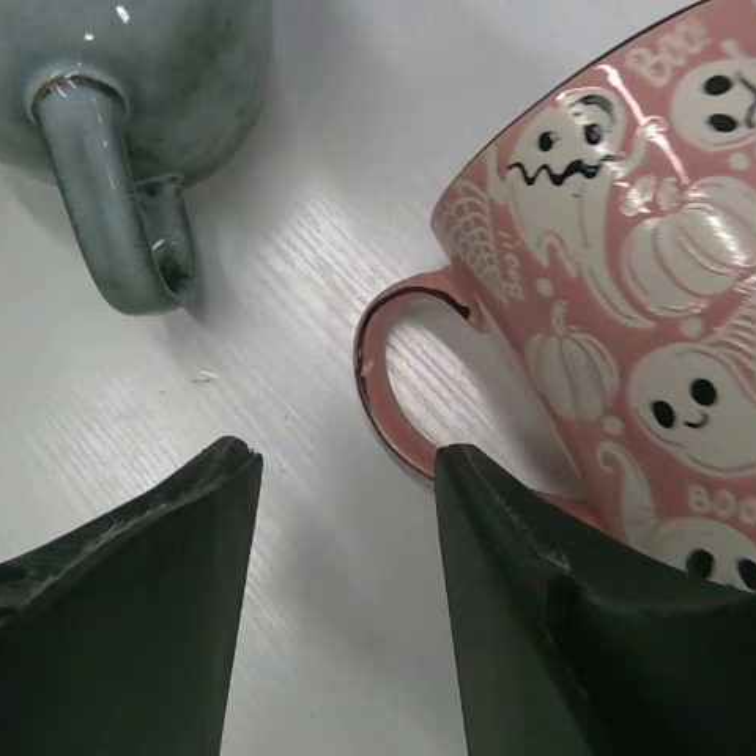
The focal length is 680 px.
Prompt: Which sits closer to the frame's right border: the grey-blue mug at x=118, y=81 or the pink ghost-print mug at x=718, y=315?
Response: the pink ghost-print mug

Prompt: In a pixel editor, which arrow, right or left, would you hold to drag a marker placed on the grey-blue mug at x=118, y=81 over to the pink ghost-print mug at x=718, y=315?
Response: right

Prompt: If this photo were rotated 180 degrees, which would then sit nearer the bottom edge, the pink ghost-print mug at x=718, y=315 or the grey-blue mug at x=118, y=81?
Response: the grey-blue mug

